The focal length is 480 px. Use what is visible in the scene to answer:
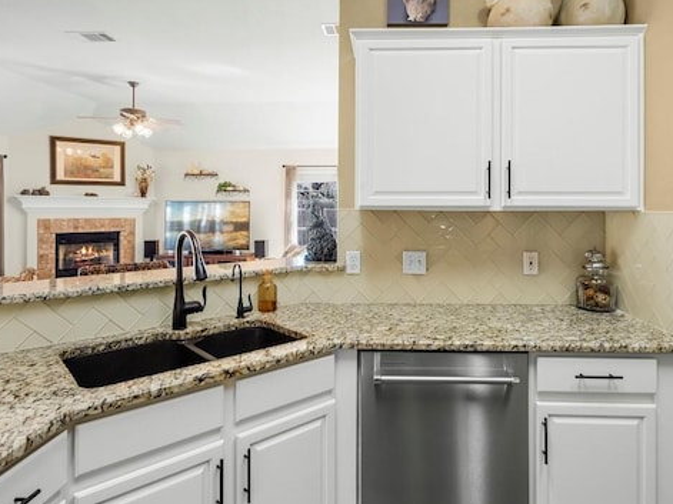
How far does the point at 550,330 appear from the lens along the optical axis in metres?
1.79

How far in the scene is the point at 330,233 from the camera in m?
2.48

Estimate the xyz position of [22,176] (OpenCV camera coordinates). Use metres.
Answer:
(-4.50, -1.08, 7.13)

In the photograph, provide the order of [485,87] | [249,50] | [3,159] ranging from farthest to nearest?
[3,159]
[249,50]
[485,87]

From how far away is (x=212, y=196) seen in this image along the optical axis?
8751 mm

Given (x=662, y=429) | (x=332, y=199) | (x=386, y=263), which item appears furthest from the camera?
(x=332, y=199)

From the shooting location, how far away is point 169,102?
7363 millimetres

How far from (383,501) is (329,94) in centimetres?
631

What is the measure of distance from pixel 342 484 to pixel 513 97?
5.34ft

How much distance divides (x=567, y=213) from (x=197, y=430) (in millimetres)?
1882

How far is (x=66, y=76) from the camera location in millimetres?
6077

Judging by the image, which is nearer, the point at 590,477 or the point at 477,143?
the point at 590,477

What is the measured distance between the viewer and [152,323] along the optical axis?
188 centimetres

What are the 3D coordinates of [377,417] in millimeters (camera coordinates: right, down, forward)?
(148, 585, 1692)

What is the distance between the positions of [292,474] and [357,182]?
1.14m

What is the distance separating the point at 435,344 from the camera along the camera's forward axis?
165 centimetres

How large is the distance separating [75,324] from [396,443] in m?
1.19

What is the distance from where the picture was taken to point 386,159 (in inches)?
79.3

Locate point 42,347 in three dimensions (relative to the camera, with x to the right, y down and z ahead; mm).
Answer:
(-959, 314, 1614)

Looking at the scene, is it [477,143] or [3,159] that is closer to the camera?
[477,143]

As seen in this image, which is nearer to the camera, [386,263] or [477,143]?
[477,143]

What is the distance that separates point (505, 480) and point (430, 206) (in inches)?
42.2

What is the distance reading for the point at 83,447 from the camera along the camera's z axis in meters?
1.14
